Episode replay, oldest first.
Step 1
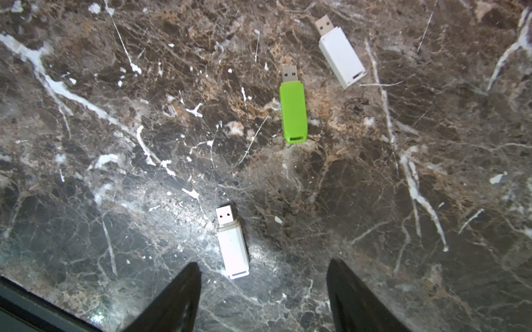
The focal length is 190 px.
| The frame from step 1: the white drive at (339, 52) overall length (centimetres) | 5 |
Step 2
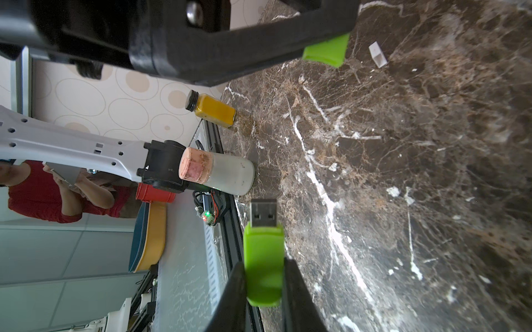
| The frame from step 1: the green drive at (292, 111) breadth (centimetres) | 2 |
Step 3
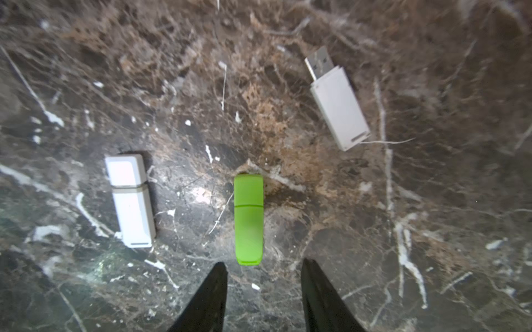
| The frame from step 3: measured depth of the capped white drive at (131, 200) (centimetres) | 11 |
